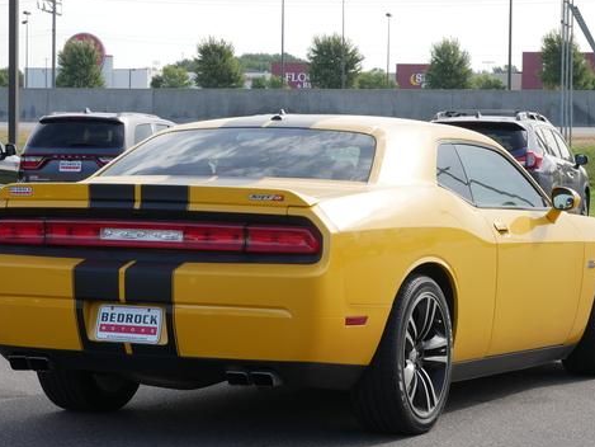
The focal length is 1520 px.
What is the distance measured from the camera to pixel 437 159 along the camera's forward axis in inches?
305

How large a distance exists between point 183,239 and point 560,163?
53.2 ft

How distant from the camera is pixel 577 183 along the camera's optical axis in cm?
2332

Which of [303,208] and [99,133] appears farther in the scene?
[99,133]

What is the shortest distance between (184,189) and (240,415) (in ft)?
4.87

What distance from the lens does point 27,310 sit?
6.81 metres

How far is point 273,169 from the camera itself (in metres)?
7.33

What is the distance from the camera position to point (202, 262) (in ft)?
21.3

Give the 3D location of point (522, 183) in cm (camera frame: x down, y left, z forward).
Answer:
(-23, -127, 864)

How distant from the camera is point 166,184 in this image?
6.68 meters

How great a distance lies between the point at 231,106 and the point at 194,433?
2681 inches

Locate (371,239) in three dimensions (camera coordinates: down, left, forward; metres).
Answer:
(0.07, -0.32, 6.65)

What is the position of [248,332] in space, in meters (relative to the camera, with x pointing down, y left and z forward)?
(0.46, 0.21, 6.42)

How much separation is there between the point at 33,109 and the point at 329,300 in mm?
70772

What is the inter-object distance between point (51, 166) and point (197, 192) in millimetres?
14975

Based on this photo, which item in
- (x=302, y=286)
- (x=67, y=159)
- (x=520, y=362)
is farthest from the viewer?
(x=67, y=159)

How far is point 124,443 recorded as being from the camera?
681 cm

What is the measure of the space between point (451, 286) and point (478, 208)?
2.07ft

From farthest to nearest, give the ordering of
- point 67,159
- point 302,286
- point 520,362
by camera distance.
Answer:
point 67,159 > point 520,362 > point 302,286

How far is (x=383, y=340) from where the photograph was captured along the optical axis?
6.80 meters

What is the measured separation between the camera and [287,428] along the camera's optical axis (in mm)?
7201

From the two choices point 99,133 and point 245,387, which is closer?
point 245,387

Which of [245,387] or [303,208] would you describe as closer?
[303,208]
